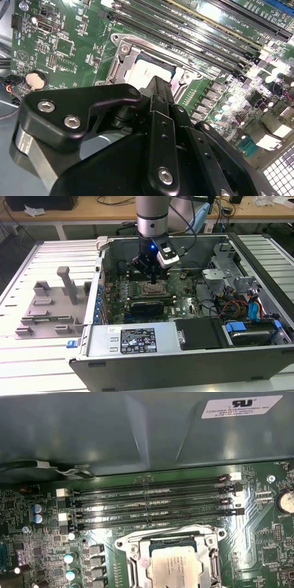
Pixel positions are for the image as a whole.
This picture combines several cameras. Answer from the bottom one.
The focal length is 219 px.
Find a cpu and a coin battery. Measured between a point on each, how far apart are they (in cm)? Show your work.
Cpu: at (174, 564), depth ≈ 19.5 cm
Coin battery: at (289, 501), depth ≈ 20.1 cm
Difference across the image ≈ 12.1 cm
Depth difference = 20.1 - 19.5 = 0.6 cm
Straight-line distance = √(difference across the image² + depth difference²) = √(12.1² + 0.6²) = 12.1 cm
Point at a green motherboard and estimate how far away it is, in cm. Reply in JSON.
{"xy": [265, 561], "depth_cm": 20.7}
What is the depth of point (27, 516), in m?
0.197
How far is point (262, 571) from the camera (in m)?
0.207
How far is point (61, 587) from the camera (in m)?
0.199
